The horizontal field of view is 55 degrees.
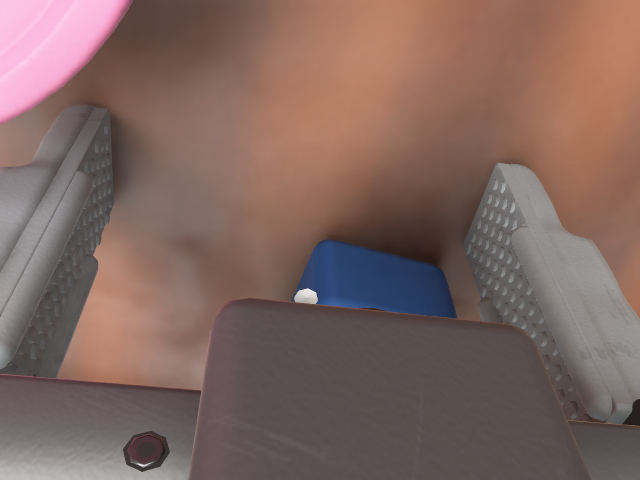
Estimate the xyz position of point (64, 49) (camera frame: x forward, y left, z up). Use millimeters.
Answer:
(73, 30, 23)

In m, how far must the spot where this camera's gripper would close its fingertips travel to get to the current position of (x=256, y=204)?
0.014

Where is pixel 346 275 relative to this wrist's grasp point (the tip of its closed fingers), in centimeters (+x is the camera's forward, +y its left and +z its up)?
(-0.2, -1.1, -2.4)

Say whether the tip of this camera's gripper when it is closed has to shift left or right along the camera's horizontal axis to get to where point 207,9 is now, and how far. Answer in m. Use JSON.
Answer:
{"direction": "left", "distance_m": 0.019}

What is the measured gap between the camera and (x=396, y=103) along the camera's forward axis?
14.5 centimetres

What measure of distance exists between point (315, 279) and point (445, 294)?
0.036 meters

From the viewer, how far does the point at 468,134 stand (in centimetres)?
15.0

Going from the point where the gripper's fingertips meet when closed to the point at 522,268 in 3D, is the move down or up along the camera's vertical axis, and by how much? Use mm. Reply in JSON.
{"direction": "down", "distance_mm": 21}

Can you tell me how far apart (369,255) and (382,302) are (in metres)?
0.018

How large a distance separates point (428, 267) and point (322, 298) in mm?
37

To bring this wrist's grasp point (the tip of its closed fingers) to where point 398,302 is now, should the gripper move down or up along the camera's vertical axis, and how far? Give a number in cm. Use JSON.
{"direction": "down", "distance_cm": 3.1}

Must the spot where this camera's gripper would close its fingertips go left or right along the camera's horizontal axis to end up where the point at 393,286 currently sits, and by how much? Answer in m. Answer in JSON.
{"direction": "right", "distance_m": 0.024}

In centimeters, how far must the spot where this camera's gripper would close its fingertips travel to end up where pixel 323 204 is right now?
0.9

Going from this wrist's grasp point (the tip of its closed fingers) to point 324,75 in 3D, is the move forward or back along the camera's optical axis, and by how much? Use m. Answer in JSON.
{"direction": "back", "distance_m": 0.018}

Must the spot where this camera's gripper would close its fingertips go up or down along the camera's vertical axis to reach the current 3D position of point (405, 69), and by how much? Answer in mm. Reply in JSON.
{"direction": "up", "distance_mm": 24}

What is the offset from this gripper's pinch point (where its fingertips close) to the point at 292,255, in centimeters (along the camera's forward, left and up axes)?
(1.5, 0.3, -1.9)

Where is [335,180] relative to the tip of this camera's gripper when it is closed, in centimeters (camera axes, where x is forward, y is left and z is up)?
(0.0, -0.9, 0.1)

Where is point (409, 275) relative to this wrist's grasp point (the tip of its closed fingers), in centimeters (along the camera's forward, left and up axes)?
(0.7, -2.9, -2.4)

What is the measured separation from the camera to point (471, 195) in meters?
0.162

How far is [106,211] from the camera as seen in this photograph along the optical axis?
0.497 feet
